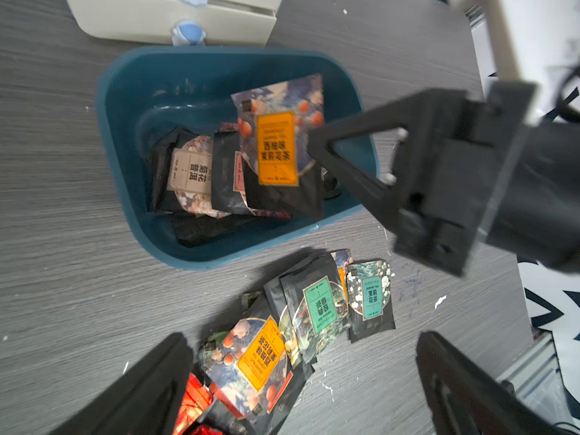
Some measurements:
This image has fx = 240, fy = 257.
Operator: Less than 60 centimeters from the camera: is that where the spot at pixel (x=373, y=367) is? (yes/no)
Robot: Yes.
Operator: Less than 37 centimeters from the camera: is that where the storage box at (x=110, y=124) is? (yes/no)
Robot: Yes.
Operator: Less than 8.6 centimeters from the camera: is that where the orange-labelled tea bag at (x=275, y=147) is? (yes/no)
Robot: No.
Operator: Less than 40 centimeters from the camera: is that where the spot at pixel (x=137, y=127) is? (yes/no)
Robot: Yes.
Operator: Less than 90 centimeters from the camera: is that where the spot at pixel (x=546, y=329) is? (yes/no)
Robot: Yes.
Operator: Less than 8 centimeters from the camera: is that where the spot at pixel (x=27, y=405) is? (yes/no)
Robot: No.
